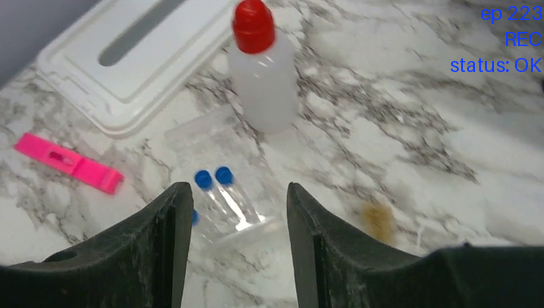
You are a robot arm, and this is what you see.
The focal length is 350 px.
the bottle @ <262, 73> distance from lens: 0.29 m
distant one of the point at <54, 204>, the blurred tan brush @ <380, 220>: the point at <54, 204>
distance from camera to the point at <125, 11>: 0.47 m
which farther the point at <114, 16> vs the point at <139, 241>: the point at <114, 16>
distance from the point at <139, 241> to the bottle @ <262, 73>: 0.22 m
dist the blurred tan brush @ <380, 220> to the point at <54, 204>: 0.34 m
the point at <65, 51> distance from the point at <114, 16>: 0.08 m
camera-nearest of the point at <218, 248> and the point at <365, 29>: the point at <218, 248>
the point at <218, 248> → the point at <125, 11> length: 0.36 m
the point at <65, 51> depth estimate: 0.45 m
